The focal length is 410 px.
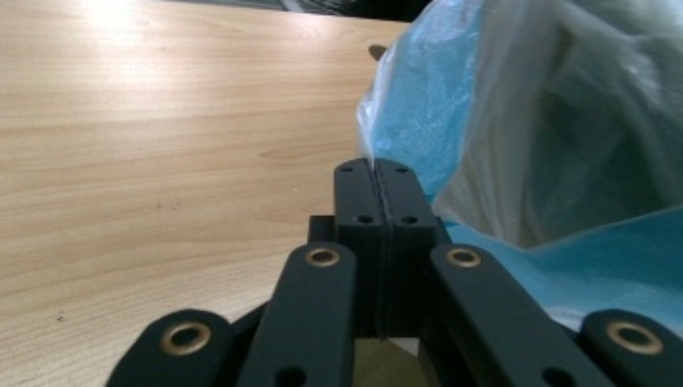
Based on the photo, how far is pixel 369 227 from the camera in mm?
86

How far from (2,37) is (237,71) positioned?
16.2 centimetres

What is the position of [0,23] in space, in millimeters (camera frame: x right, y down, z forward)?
(-240, -120, 294)

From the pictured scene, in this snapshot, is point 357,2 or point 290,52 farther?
point 357,2

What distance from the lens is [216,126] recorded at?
12.07 inches

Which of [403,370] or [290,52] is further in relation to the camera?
[290,52]

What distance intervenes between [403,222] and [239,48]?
13.72 inches

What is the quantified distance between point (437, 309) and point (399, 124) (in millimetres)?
90

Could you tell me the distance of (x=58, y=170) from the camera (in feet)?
0.769

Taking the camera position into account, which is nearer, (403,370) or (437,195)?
(437,195)

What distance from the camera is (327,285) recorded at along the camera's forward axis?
0.068 m

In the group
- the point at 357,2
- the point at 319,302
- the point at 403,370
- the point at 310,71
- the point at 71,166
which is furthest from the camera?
the point at 357,2

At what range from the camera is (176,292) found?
0.699ft

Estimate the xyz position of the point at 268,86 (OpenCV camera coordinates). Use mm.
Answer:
(-64, -93, 364)

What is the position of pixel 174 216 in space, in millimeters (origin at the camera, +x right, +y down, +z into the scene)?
(-98, 14, 243)

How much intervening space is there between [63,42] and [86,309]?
0.714 ft

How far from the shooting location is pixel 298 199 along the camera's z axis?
0.949ft

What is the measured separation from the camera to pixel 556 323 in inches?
2.33

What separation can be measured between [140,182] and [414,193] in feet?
0.672

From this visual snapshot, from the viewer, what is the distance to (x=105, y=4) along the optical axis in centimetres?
35.6

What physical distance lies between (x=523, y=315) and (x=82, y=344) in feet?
0.633

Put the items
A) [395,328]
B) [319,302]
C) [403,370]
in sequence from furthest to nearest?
1. [403,370]
2. [395,328]
3. [319,302]

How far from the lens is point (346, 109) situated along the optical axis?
0.387m
